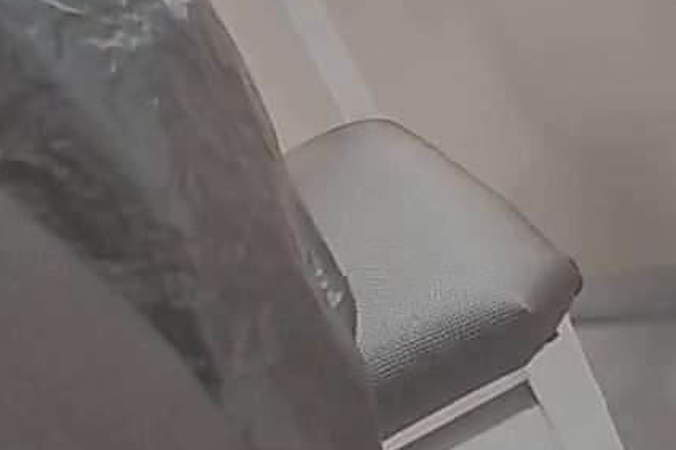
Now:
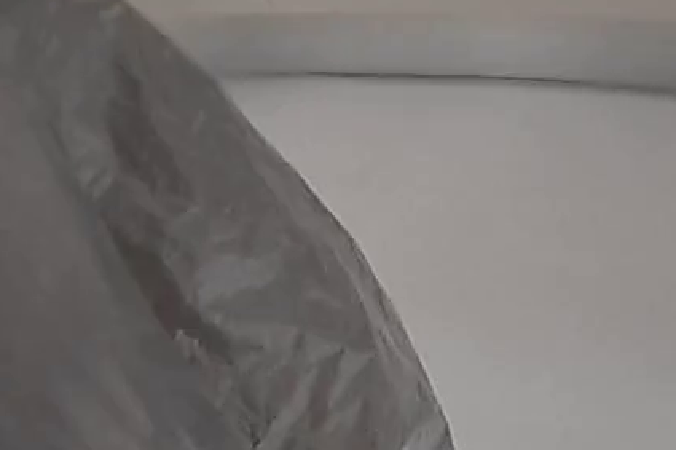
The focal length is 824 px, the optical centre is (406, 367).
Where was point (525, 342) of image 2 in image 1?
out of view
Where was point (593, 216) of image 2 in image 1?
out of view
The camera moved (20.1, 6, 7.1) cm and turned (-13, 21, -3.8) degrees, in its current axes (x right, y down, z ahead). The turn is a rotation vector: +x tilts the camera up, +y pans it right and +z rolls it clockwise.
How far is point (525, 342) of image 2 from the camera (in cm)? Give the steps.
Match in image 1: out of view, so can't triangulate
Depth: about 62.3 cm
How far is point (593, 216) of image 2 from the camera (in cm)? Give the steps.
Match in image 1: out of view, so can't triangulate
Depth: about 69.9 cm
